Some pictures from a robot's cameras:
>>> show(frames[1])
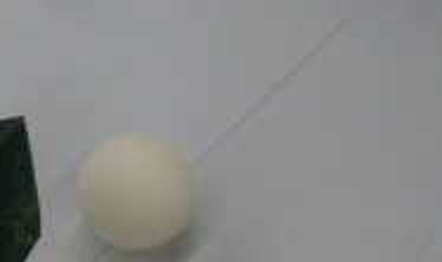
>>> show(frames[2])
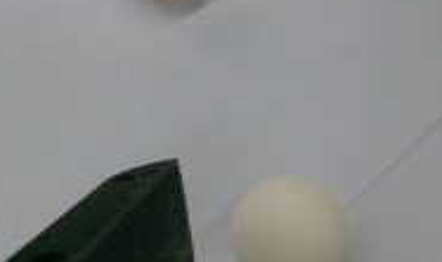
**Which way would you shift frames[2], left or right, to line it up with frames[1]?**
left

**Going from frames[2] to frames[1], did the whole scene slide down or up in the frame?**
up

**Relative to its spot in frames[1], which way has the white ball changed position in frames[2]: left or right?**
right

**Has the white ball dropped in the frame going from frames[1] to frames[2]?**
yes

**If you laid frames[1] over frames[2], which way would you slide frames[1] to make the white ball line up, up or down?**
down

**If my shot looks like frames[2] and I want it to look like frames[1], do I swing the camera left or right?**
right

